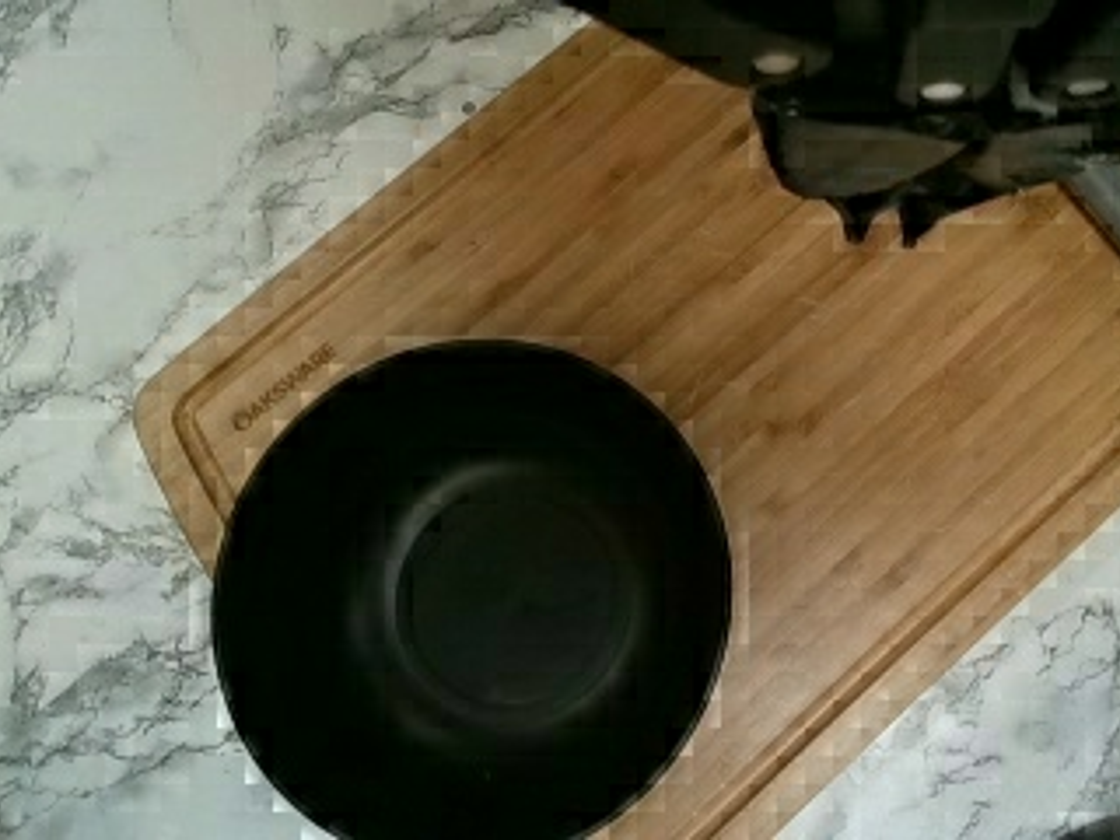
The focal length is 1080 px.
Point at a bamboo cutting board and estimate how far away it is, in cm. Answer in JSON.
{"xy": [915, 404], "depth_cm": 42.2}
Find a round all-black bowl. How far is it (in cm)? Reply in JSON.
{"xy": [470, 593], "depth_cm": 41.3}
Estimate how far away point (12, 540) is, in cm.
44.8
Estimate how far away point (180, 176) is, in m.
0.476
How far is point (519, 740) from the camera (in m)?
0.397
